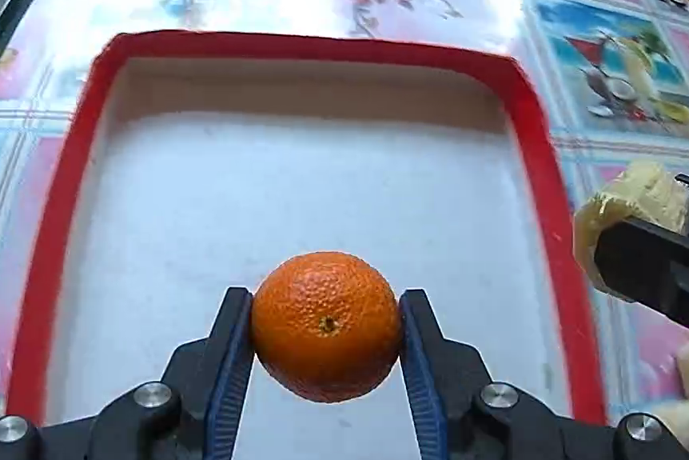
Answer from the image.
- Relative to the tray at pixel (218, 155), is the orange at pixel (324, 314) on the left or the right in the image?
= right
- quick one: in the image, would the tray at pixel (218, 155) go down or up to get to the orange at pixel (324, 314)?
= down
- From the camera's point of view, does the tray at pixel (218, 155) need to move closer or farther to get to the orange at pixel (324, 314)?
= closer
